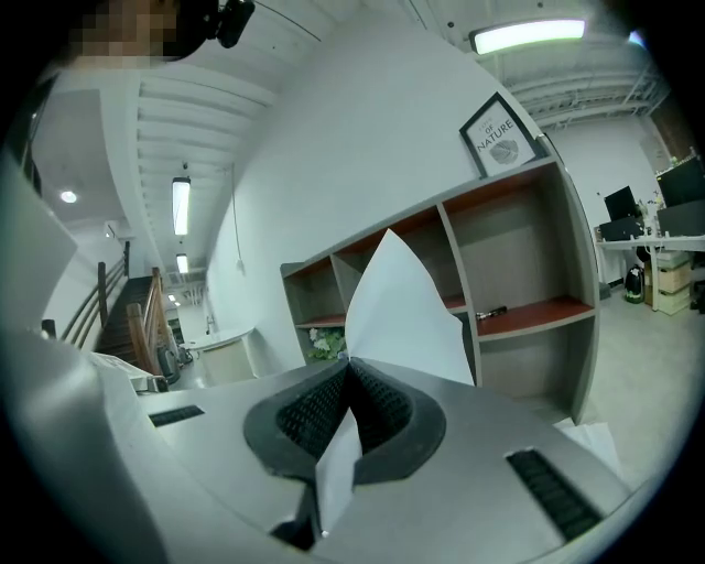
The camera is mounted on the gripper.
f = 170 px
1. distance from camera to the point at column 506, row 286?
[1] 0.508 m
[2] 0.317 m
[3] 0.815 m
2
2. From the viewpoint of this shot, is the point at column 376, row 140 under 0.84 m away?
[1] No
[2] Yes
2
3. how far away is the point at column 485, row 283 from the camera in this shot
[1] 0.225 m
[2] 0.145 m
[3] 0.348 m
3
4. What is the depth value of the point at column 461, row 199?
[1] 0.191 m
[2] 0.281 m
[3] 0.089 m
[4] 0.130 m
2
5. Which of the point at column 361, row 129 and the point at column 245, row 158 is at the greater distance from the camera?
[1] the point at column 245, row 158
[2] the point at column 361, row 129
1
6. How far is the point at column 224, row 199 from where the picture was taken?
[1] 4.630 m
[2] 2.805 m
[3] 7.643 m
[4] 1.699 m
4
